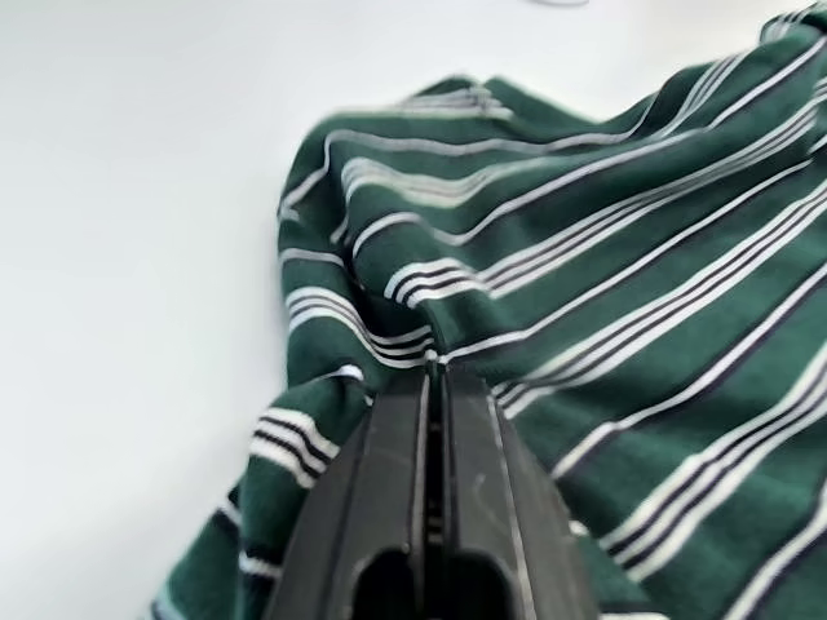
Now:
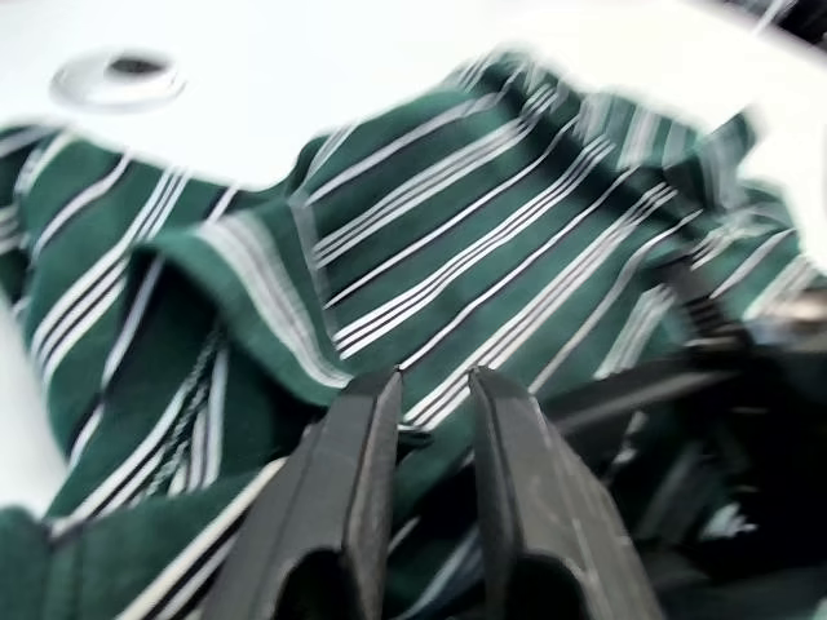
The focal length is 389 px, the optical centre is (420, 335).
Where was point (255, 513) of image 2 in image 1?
on the gripper
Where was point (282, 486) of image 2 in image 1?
on the gripper
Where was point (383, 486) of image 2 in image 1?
on the gripper
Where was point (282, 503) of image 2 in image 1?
on the gripper
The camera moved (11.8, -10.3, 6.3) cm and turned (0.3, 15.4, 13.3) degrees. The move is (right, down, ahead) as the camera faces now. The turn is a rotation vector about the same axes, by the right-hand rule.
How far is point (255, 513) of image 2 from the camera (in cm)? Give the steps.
Match in image 1: it moves with the camera, so can't triangulate
Estimated depth ≈ 5.8 cm
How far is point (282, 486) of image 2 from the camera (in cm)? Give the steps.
Match in image 1: it moves with the camera, so can't triangulate
Estimated depth ≈ 6.0 cm
